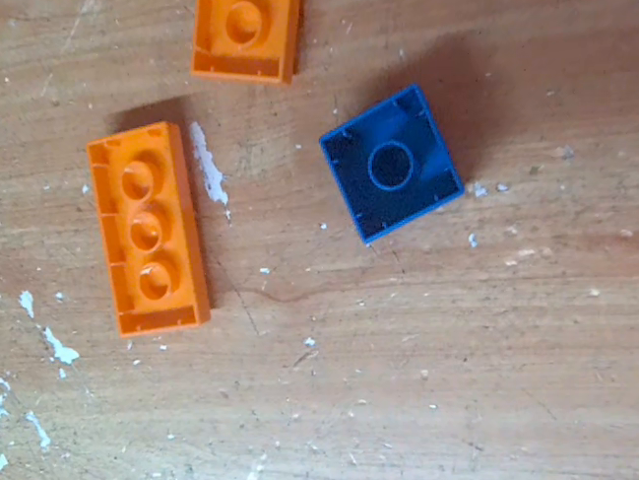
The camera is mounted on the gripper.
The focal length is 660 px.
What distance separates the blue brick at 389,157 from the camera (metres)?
About 0.19 metres
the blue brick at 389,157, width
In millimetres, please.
About 32 millimetres
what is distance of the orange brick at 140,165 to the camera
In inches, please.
About 9 inches
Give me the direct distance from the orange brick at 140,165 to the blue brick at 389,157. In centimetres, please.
About 9 centimetres
